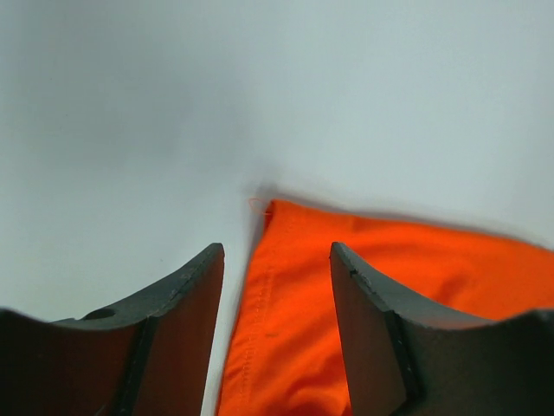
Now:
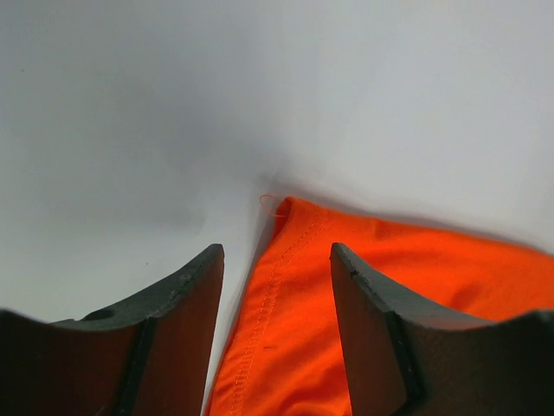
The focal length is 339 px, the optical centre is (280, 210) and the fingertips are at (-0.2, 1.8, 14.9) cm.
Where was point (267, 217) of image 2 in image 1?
[256, 216]
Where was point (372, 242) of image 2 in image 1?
[352, 236]
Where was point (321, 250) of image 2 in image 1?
[307, 243]
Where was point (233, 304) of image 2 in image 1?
[235, 293]
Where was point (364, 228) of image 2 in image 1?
[342, 224]
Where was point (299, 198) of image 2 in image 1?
[282, 200]
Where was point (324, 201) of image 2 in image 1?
[304, 201]
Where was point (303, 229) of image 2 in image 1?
[288, 226]
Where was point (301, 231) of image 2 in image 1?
[287, 228]
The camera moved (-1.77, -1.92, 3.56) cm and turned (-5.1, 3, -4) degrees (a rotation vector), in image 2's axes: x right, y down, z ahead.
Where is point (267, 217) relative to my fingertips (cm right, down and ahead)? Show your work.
Same point in image 1: (256, 216)
Lens distortion: small
With the camera's turn undone = (256, 216) rotated by (5.1, -3, 4) degrees = (239, 183)
Parallax in y = 183 − 217 = -34 px
Pixels from centre = 183 − 210 = -27 px
Depth = (focal length × move down − pixels from centre × move ahead) / parallax = (339 × (-1.92) − (-27) × 3.56) / (-34) = (-650.88 − (-96.12)) / (-34) = -554.76 / (-34) = 16.3 cm
Right of the camera = (x − centre x) × depth / focal length = (267 − 280) × 16.3 / 339 = -0.6 cm
Down from the camera = (y − centre y) × depth / focal length = (217 − 210) × 16.3 / 339 = 0.3 cm
Offset = (right, down, depth) − fingertips = (-0.6, 0.3, 16.3) − (-0.2, 1.8, 14.9) = (-0.4, -1.5, 1.4) cm
Would closing now pinch that exact spot? no
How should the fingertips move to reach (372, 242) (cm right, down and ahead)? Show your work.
Same point in image 1: (352, 236)
Lens distortion: small
With the camera's turn undone = (352, 236) rotated by (5.1, -3, 4) degrees = (333, 210)
Parallax in x = 333 − 372 = -39 px
Pixels from centre = 333 − 280 = 53 px
Depth = (focal length × move right − pixels from centre × move ahead) / parallax = (339 × (-1.77) − 53 × 3.56) / (-39) = (-600.03 − 188.68) / (-39) = -788.71 / (-39) = 20.2 cm
Right of the camera = (x − centre x) × depth / focal length = (372 − 280) × 20.2 / 339 = 5.5 cm
Down from the camera = (y − centre y) × depth / focal length = (242 − 210) × 20.2 / 339 = 1.9 cm
Offset = (right, down, depth) − fingertips = (5.5, 1.9, 20.2) − (-0.2, 1.8, 14.9) = (5.7, 0.1, 5.3) cm
Would closing now pinch that exact spot? no
